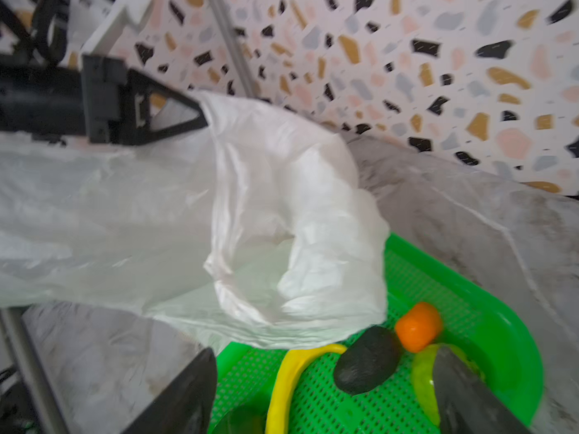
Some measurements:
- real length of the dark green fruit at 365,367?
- 8.9 centimeters
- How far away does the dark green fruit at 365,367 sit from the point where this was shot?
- 33.0 centimeters
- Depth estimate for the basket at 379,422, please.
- 33.7 centimeters
